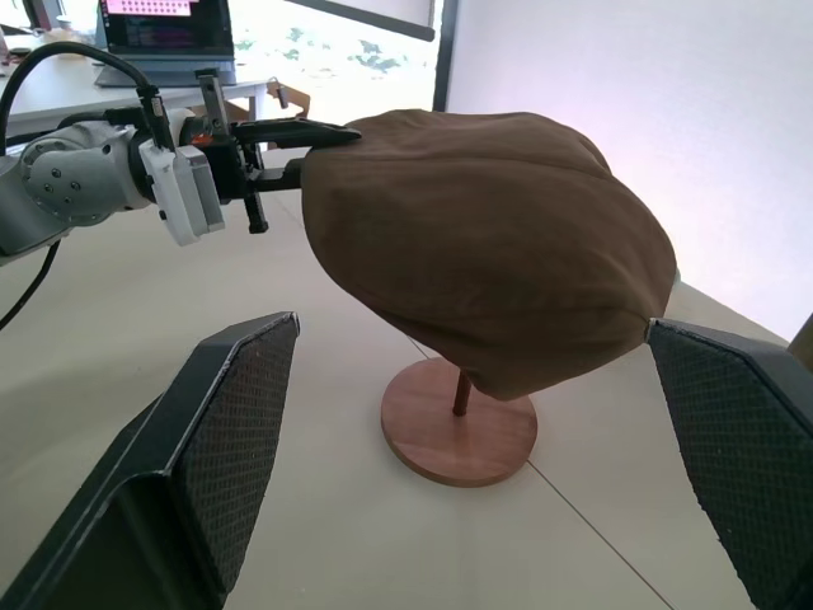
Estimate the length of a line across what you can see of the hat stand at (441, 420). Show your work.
Real size ~ 13.8 cm
Endpoints: (384, 395), (526, 459)
Size in pixels = sqrt((526 - 384)**2 + (459 - 395)**2) = 156 px
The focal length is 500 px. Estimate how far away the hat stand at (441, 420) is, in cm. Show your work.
Distance = focal length * real size / size in pixels = 500 * 13.8 / 156 = 44.2 cm
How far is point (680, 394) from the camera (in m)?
0.091
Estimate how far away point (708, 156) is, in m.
0.737
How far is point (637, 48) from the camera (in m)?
0.765
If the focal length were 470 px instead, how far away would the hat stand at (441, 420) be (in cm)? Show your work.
Distance = focal length * real size / size in pixels = 470 * 13.8 / 156 = 41.6 cm
